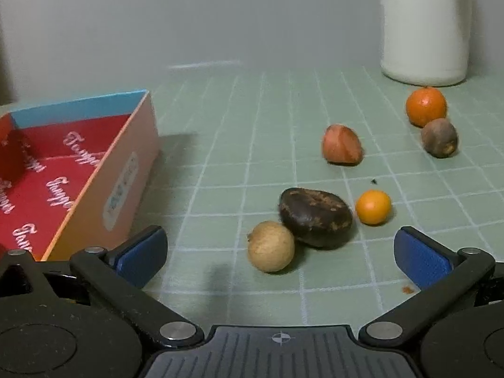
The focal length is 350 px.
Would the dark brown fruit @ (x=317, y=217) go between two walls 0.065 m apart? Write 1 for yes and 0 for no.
1
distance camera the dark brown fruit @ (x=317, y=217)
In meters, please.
about 0.181 m
